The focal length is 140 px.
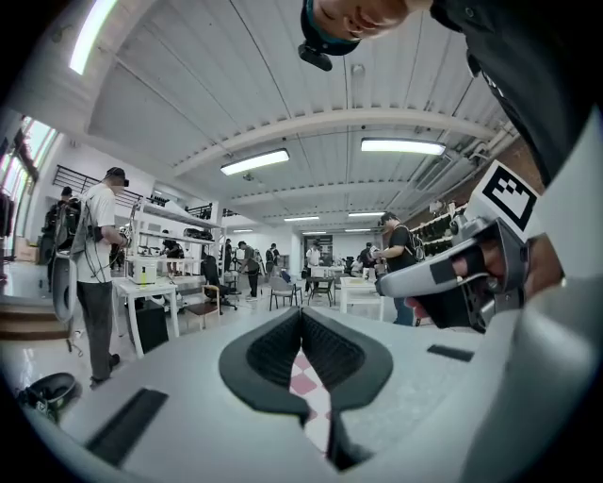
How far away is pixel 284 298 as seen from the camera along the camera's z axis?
2823 mm

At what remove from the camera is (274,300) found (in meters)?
2.785
